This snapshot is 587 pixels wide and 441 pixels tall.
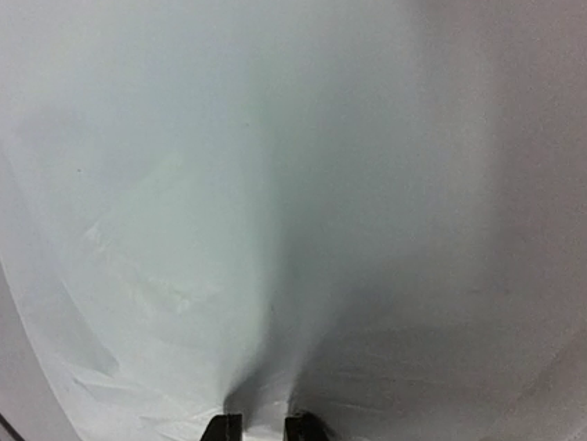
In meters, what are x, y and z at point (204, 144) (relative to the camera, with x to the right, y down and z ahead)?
(-0.017, -0.014, 0.087)

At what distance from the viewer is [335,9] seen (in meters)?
0.065

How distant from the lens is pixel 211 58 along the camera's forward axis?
0.080m

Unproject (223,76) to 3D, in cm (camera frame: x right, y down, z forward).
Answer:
(-1.2, -2.5, 7.9)

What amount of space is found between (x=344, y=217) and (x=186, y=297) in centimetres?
4.7

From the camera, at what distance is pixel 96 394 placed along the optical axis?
15.6cm

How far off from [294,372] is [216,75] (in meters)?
0.059

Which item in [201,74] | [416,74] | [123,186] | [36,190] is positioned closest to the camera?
[416,74]

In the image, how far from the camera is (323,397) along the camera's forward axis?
0.091m

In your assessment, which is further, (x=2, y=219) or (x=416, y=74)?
(x=2, y=219)

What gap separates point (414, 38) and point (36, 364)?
0.204 metres

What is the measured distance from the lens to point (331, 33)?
66 mm

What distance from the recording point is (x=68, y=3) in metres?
0.097

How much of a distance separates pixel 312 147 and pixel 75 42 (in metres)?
0.067

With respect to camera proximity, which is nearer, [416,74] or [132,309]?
[416,74]

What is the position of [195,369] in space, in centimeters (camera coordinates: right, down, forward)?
(-2.4, 3.7, 11.3)

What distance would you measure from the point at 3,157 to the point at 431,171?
14.0 centimetres

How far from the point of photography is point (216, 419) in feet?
0.294

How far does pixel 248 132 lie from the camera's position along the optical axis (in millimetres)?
80

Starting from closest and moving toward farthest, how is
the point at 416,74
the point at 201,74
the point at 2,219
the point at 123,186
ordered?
the point at 416,74, the point at 201,74, the point at 123,186, the point at 2,219

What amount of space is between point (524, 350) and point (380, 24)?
52 millimetres

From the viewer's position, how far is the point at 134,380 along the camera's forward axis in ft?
0.441
